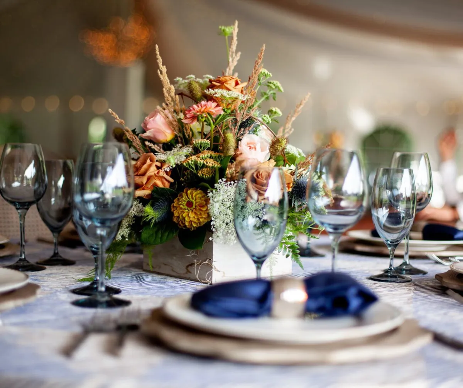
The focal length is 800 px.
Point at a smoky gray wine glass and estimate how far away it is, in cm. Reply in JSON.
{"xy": [57, 205], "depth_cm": 145.7}
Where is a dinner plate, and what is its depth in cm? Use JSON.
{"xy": [288, 327], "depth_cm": 87.6}
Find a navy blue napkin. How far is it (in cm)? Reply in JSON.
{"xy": [261, 297], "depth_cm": 91.4}
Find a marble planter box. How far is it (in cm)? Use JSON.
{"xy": [211, 262], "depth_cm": 127.8}
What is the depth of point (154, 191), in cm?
129.0
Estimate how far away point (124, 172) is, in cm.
105.2
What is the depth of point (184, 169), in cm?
132.6
